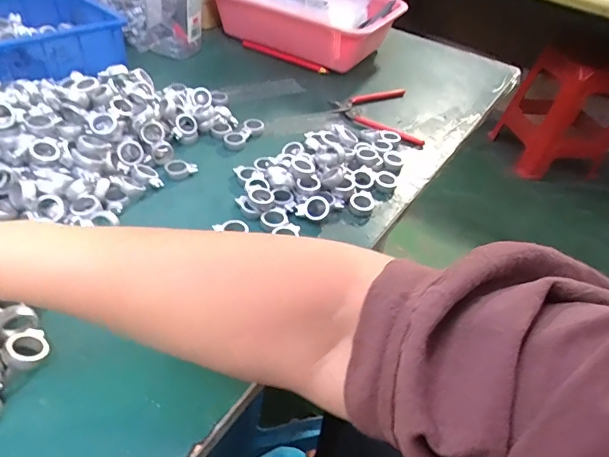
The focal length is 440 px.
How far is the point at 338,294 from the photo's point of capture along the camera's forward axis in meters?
0.226

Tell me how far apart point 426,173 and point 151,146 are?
1.048 feet

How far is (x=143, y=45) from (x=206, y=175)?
344mm

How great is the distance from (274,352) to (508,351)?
11.4 cm

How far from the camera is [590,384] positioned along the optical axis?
0.520 ft

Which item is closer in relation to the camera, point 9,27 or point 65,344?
point 65,344

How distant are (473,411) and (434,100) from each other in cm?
61.2

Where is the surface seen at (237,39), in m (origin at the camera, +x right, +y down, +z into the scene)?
(-0.114, -0.319, 0.748)

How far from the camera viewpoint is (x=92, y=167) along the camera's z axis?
16.73 inches

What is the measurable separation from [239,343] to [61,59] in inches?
20.59

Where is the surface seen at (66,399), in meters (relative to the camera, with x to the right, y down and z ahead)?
(-0.159, 0.114, 0.296)

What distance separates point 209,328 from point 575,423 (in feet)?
0.548

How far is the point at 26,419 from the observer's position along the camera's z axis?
0.282 m

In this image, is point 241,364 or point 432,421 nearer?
point 432,421

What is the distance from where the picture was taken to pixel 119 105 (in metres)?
0.489

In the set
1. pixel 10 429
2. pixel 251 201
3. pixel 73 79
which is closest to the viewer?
pixel 10 429

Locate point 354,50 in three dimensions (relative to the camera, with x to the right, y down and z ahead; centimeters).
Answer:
(7.5, -27.0, 67.3)

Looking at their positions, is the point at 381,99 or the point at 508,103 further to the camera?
the point at 508,103

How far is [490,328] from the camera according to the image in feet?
0.593

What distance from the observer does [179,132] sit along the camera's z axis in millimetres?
513

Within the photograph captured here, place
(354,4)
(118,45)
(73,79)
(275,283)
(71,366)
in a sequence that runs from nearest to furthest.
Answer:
(275,283) < (71,366) < (73,79) < (118,45) < (354,4)

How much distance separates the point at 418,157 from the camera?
562 mm

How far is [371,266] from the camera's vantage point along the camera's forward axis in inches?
9.31
